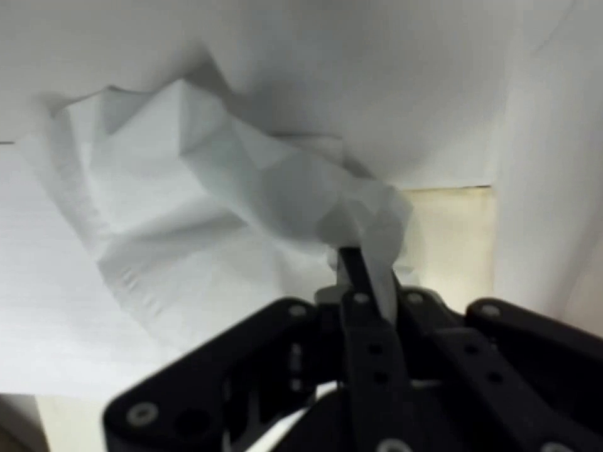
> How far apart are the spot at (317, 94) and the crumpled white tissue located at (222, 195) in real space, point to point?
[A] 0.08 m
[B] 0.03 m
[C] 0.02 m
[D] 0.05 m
[D]
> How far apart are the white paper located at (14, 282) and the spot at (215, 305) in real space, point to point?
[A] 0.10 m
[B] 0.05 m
[A]
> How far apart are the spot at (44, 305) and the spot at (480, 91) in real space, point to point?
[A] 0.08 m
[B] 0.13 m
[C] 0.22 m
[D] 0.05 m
[C]
